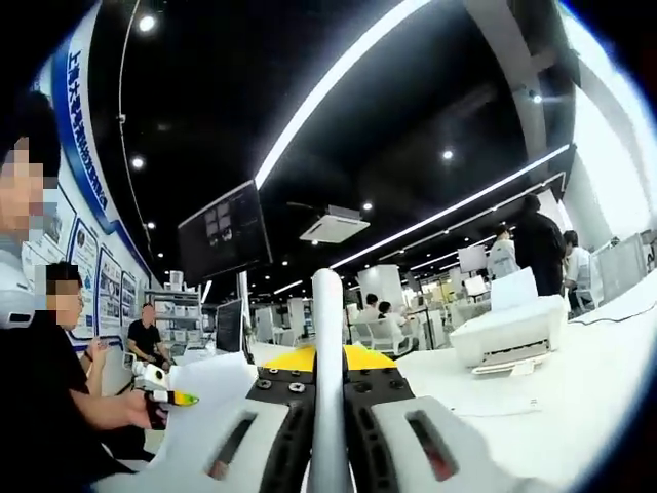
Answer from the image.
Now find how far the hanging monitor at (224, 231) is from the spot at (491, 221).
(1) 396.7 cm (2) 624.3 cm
2
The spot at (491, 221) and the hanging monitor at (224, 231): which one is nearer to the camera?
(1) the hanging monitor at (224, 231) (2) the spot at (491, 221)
1
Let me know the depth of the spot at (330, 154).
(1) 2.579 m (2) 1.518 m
1
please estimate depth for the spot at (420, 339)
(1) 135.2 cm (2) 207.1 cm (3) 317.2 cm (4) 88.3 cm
3
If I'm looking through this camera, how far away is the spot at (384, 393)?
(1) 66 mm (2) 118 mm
1
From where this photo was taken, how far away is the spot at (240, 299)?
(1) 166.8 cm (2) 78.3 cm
2
